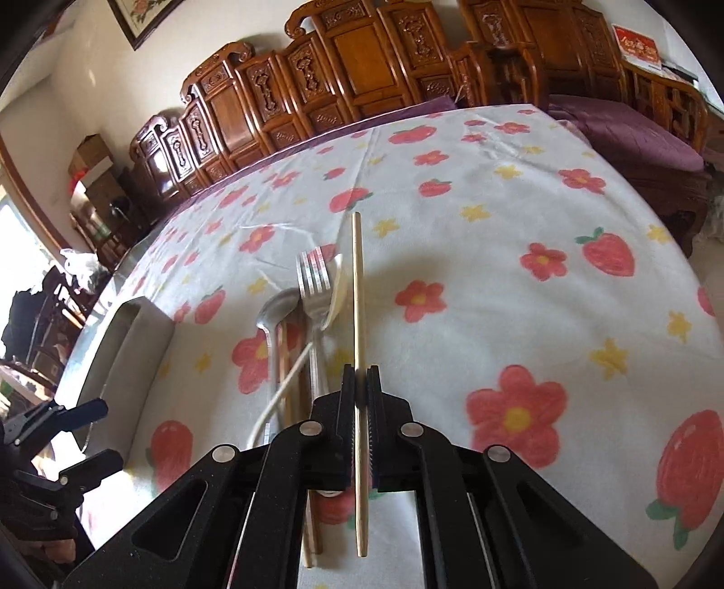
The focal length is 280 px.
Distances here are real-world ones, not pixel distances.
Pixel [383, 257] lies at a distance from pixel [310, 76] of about 1.163 metres.
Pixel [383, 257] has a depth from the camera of 0.224 metres.
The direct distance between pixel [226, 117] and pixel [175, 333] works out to 1.331 metres.
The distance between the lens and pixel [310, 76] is 0.876 metres.
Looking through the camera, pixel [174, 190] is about 1.402 metres away.
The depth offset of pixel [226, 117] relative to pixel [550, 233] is 0.877 metres.
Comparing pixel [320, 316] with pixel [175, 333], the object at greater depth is pixel [175, 333].
